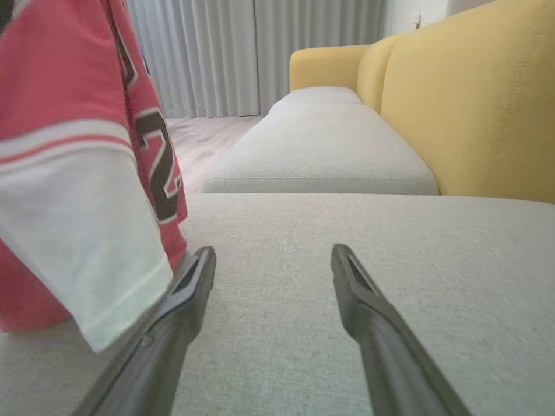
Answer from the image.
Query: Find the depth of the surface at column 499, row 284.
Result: 251 mm
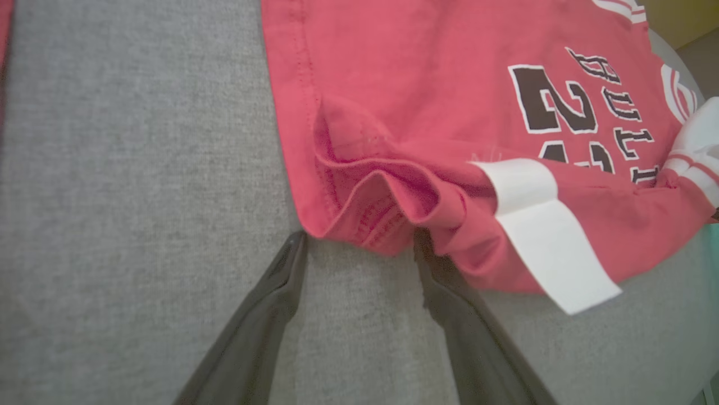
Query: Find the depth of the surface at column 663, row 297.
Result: 193 mm
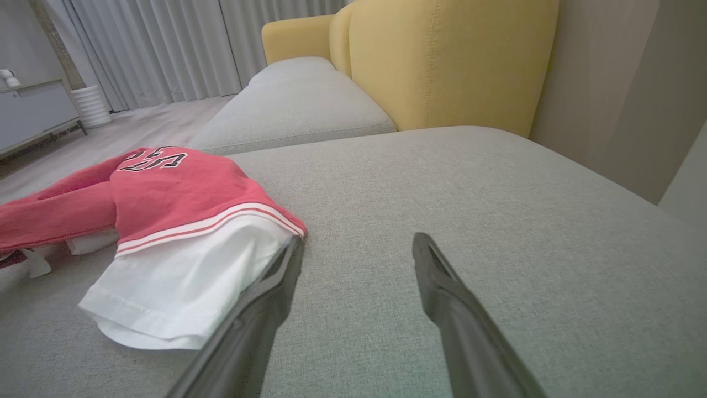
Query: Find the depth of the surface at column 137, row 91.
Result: 3240 mm
